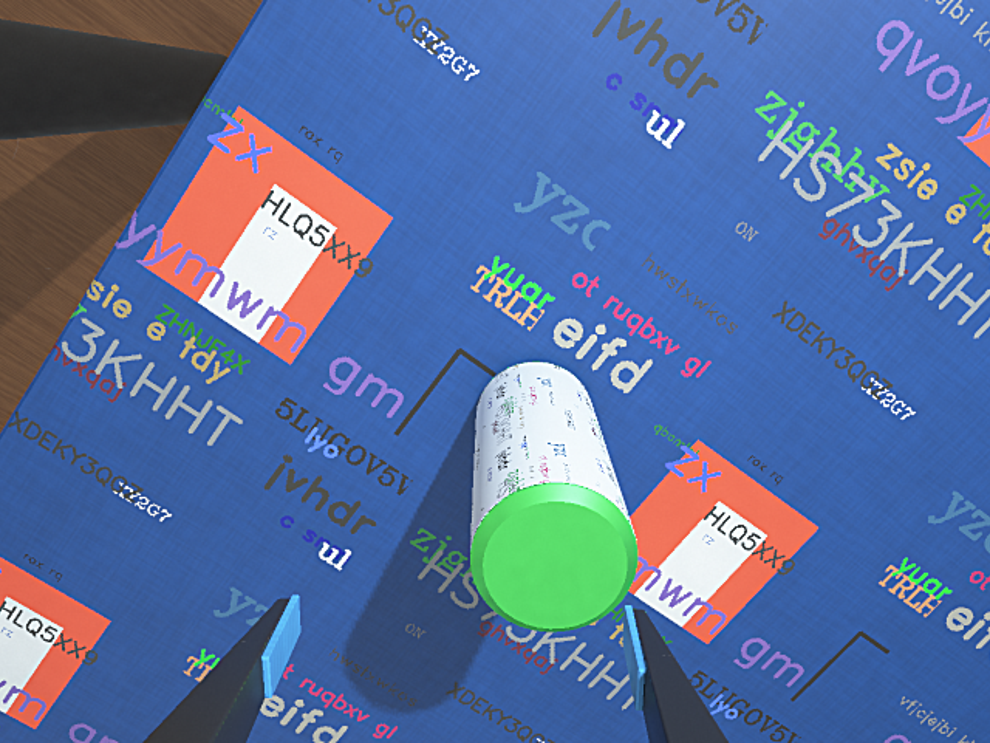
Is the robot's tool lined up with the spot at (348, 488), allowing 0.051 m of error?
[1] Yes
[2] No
2
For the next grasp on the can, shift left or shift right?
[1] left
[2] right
2
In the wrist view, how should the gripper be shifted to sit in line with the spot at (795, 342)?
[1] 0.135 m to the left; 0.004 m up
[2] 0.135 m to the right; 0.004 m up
2
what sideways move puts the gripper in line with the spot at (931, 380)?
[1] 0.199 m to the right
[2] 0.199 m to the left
1
